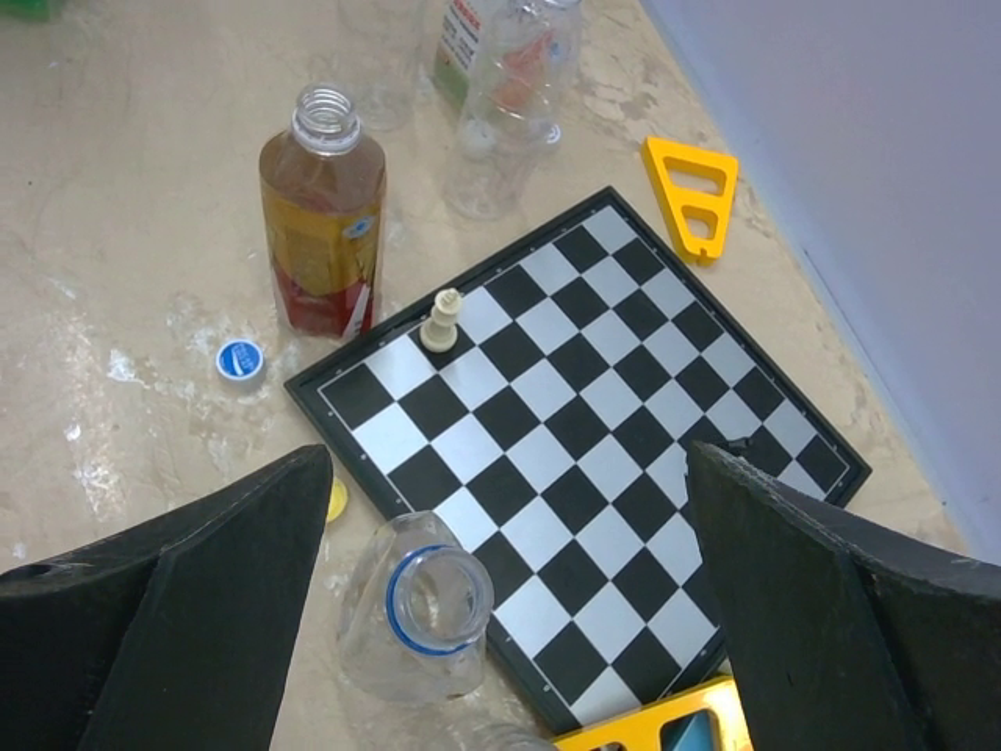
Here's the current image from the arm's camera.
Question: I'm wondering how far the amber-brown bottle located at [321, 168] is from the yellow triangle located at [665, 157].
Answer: Estimated: 37.2 cm.

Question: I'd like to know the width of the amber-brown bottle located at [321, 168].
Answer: Around 6.1 cm, I'd say.

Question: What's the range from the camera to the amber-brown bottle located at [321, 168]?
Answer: Its depth is about 29.4 cm.

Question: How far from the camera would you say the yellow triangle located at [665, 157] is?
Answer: 56.5 cm, roughly.

